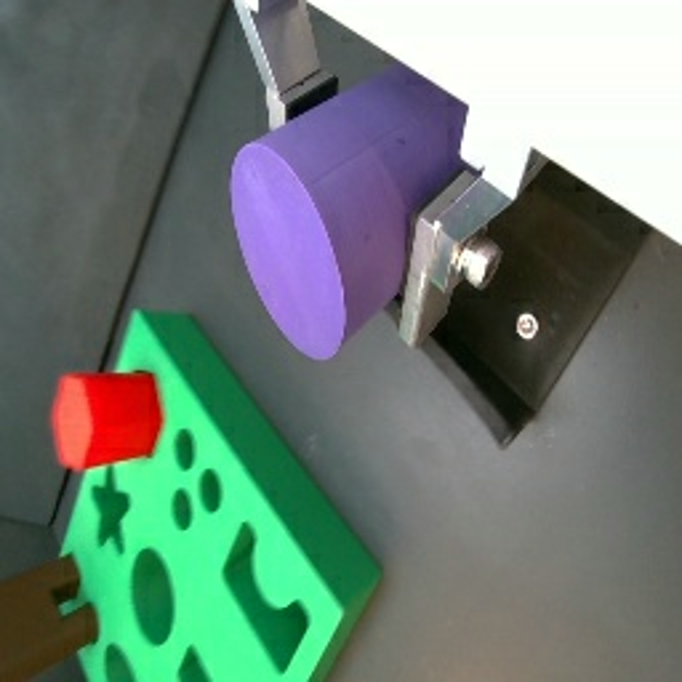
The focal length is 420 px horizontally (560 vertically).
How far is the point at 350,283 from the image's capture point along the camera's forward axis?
0.115m

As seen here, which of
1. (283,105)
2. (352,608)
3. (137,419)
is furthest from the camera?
(137,419)

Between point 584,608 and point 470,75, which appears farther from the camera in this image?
point 584,608

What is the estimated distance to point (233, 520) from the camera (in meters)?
0.264

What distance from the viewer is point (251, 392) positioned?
0.324 m

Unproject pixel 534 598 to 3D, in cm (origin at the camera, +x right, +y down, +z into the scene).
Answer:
(10.6, 10.0, 21.7)

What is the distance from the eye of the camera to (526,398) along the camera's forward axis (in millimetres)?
214

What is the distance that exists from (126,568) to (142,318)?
148 mm

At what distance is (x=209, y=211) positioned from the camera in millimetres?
353

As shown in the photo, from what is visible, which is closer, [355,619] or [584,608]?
[584,608]

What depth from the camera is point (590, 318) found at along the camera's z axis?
0.657 ft

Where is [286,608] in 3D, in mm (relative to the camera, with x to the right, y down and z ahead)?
(-31, 133, 279)

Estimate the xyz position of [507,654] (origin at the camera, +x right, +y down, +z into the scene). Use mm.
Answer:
(95, 126, 224)

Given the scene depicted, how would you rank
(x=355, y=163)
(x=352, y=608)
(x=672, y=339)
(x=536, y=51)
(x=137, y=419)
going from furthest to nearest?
(x=137, y=419) > (x=352, y=608) > (x=672, y=339) > (x=355, y=163) > (x=536, y=51)

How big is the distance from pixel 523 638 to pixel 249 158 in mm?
224

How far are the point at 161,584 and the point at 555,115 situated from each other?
37.4cm

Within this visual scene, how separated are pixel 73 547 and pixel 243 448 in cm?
21.6

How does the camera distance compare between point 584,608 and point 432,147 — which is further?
point 584,608

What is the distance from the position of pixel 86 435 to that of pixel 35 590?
0.493ft

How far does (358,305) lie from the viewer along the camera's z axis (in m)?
0.121

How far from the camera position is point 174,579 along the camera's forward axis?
294 millimetres

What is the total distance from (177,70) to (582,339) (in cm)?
33.8

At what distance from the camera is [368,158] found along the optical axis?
121 mm
